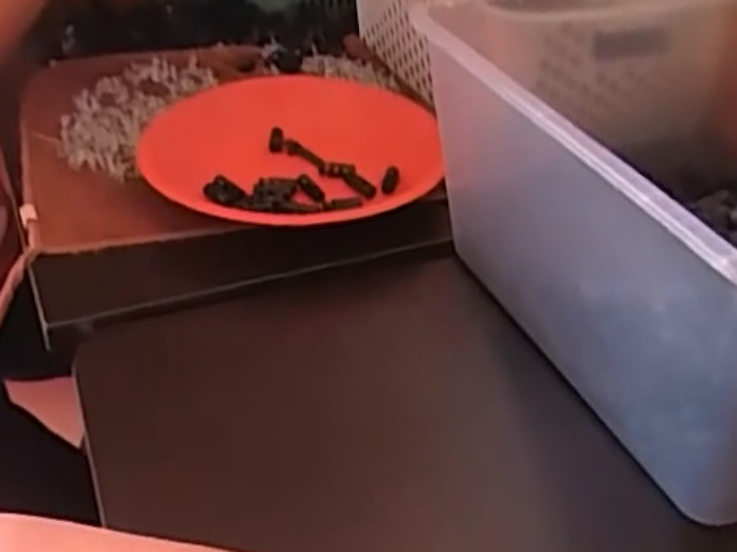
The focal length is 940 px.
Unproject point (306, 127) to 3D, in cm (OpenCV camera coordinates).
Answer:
(-4.2, -10.2, 64.7)

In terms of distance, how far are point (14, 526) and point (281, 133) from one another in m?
0.385

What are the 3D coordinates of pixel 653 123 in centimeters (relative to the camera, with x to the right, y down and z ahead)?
(20.5, -11.0, 67.1)

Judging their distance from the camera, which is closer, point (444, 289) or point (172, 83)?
point (444, 289)

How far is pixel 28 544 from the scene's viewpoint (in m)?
0.300

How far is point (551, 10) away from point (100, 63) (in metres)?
0.376

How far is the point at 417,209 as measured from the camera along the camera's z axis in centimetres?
56.9

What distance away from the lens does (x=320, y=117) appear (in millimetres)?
645

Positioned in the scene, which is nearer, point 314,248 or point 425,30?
point 425,30

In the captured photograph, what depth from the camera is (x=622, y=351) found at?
399 millimetres

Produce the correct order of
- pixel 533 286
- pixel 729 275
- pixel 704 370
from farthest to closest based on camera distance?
pixel 533 286 → pixel 704 370 → pixel 729 275

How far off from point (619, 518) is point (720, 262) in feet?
0.627

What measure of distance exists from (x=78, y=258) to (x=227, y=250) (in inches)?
3.32

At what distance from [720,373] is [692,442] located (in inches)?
1.84

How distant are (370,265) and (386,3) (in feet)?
1.050

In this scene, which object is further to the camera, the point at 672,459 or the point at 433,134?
the point at 433,134

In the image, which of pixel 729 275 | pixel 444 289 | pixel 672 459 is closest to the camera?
pixel 729 275

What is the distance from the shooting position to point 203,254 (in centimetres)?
56.3

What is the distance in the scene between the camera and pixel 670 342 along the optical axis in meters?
0.363

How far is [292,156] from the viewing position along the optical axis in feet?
2.121

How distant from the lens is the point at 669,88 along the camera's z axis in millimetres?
652

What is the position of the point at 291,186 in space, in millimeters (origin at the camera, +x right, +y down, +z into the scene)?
(-49, -57, 601)

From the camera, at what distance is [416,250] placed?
56.7 centimetres
